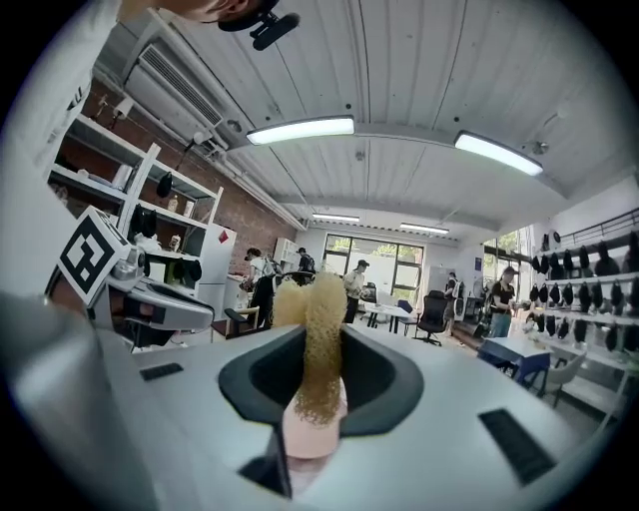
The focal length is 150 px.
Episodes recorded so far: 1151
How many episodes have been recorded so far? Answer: 1151 episodes
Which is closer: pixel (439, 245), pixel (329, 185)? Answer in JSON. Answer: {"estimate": "pixel (329, 185)"}
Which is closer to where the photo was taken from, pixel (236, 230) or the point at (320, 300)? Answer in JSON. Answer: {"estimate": "point at (320, 300)"}
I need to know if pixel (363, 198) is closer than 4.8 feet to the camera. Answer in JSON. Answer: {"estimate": false}
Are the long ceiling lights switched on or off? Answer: Switched on.
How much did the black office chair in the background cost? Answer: Can't tell from the photo.
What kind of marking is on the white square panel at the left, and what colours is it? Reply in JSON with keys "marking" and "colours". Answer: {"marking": "blocky square code-like marker", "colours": ["black", "white"]}
